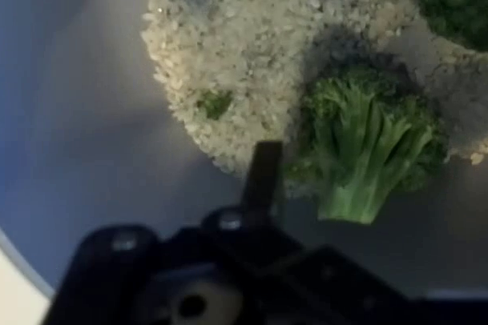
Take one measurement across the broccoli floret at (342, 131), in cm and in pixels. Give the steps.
Real span ≈ 5.8 cm
Opposite edges: (303, 97), (408, 190)
Span in pixels = √((408 - 303)² + (190 - 97)²) = 140 px
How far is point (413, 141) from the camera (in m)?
0.227
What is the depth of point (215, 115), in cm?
24.0
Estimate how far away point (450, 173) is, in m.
0.252
